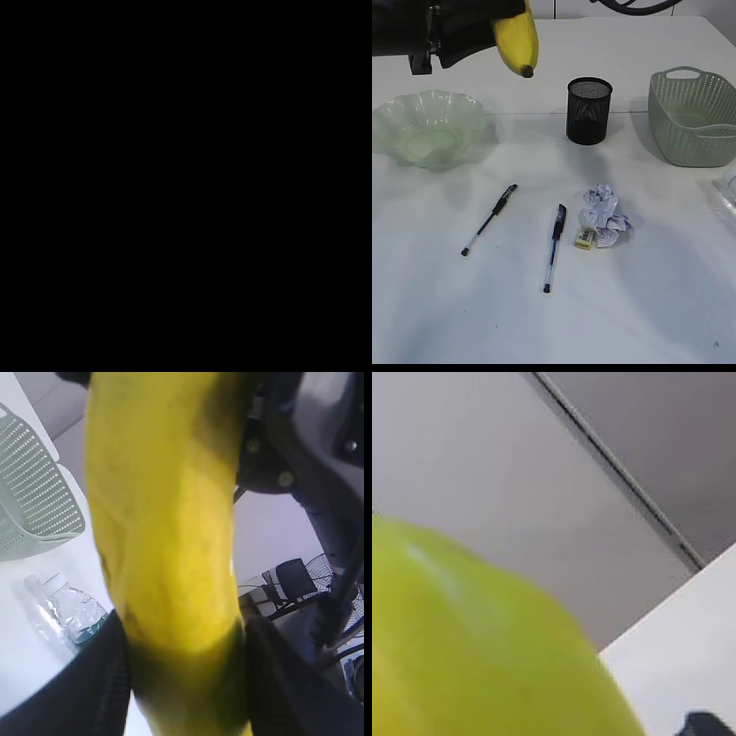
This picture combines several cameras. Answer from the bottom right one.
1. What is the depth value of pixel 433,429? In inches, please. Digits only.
48.3
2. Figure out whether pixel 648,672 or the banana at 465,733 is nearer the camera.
banana at 465,733
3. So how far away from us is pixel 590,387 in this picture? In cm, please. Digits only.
126.3
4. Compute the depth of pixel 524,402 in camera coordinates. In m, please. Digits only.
1.238
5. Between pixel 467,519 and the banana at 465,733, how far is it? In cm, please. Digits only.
121.6
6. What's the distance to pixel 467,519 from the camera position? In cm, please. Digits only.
129.8
